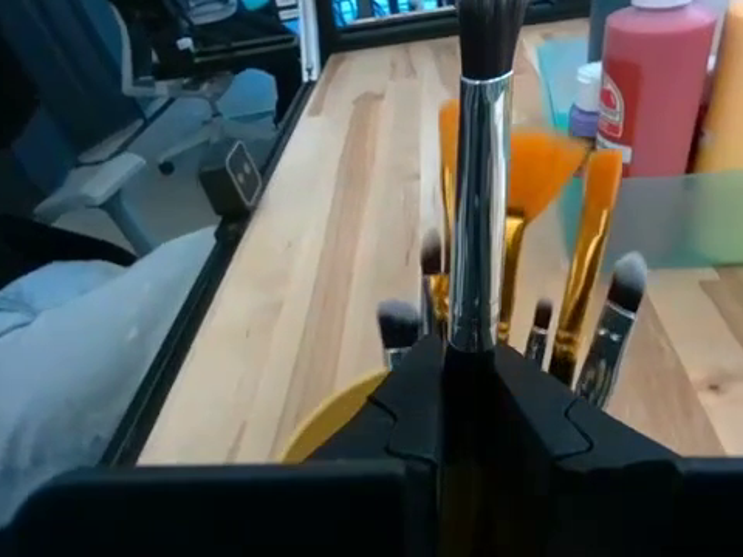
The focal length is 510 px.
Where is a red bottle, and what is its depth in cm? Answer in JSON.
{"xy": [660, 31], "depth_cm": 22.4}
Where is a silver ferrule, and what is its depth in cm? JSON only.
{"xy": [483, 116], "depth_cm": 7.7}
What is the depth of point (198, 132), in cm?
285.1
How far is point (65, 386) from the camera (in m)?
0.458
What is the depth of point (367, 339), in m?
0.293
